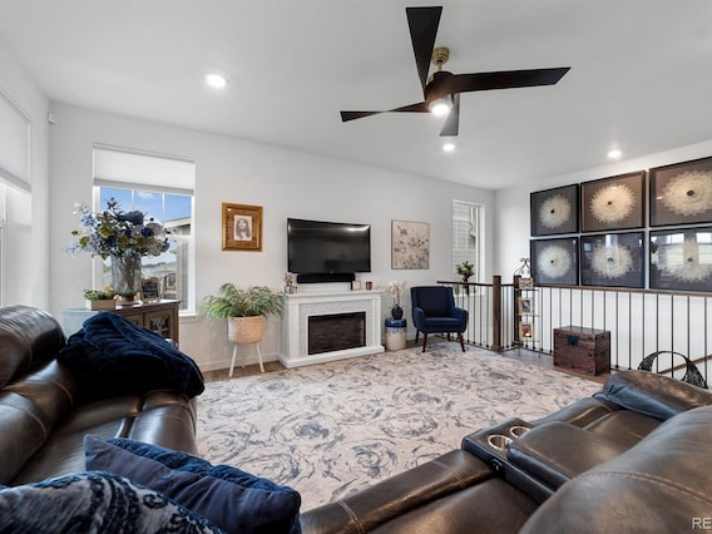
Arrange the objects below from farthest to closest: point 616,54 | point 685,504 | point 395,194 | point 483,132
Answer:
1. point 395,194
2. point 483,132
3. point 616,54
4. point 685,504

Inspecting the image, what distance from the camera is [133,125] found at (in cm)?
343

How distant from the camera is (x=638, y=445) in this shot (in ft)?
1.55

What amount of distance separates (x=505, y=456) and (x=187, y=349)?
11.9 feet

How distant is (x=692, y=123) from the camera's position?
3208 millimetres

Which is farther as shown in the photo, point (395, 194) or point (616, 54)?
point (395, 194)

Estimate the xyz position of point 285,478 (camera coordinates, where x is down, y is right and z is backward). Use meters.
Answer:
(1.19, -0.39, -1.84)

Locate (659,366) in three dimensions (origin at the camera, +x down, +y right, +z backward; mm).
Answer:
(1346, 4120, -4152)

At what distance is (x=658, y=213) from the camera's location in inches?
158

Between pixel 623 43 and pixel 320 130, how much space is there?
2678 mm

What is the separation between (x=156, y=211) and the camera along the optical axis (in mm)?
3641

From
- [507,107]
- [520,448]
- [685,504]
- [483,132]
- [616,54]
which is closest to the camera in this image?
[685,504]

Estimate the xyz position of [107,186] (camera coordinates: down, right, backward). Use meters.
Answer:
(-0.82, -2.51, -3.42)

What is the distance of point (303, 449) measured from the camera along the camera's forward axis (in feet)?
6.99

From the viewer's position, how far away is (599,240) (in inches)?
183

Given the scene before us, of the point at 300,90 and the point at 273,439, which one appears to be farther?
the point at 300,90

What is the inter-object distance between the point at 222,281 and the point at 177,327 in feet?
3.01

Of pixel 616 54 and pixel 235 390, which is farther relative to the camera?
pixel 235 390

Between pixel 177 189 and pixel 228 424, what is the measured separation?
2.58 m

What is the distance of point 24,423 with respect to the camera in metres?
1.26

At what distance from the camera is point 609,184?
4.51 m

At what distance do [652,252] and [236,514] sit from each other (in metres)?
5.51

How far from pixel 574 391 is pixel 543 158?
3.09m
